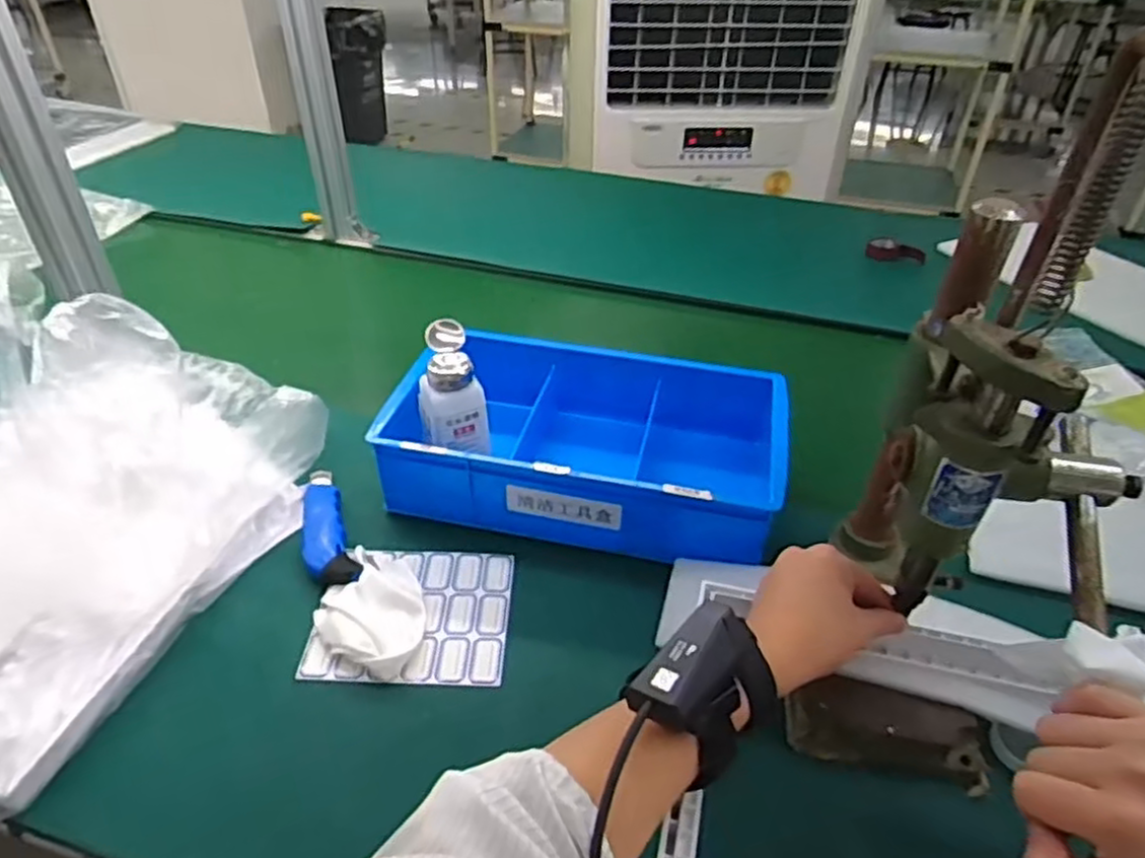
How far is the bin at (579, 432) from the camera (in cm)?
69.8
